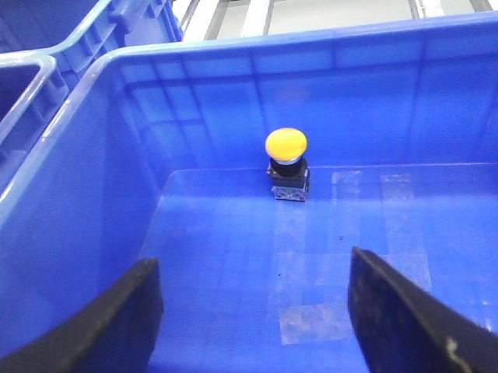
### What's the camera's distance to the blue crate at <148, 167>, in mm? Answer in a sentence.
The blue crate at <148, 167> lies at roughly 421 millimetres from the camera.

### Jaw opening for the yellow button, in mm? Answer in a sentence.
To grasp the yellow button, the gripper must open about 38 millimetres.

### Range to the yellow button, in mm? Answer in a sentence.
The range from the camera to the yellow button is 354 millimetres.

